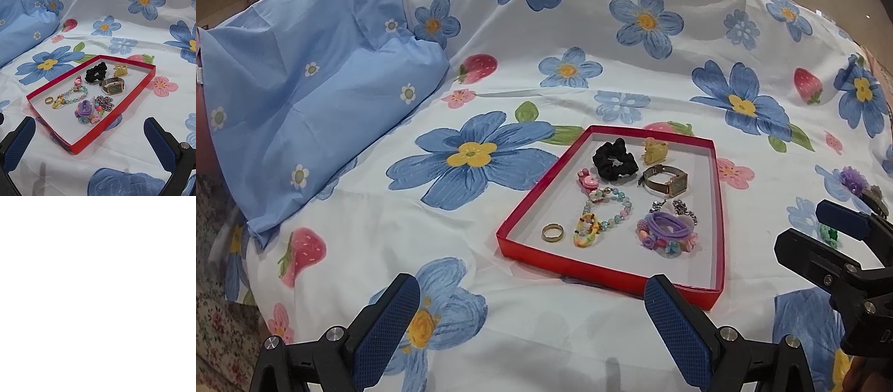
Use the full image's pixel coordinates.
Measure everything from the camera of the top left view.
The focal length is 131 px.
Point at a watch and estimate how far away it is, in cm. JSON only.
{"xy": [113, 87], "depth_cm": 29.0}
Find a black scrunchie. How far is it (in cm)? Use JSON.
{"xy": [96, 71], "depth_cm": 38.9}
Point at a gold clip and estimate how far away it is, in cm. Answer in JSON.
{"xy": [120, 70], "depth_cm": 35.2}
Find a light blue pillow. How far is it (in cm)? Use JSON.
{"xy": [0, 27], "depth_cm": 64.4}
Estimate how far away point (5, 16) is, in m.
0.66
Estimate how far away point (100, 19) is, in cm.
60.5
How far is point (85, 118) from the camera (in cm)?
24.2
